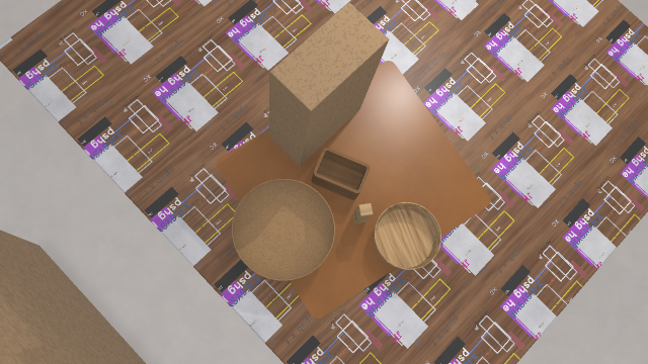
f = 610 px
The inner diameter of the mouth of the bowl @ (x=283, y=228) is 14.8 cm.
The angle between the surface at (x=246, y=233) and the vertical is 57°.
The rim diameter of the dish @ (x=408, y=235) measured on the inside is 9.9 cm.
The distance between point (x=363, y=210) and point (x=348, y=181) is 8.5 cm.
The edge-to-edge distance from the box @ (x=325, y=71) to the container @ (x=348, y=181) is 1.3 cm.
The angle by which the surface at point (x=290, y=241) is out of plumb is 90°.
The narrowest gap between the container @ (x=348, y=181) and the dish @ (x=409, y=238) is 4.5 cm.
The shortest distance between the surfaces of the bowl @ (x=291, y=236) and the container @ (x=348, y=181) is 1.7 cm.
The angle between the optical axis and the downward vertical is 15°.
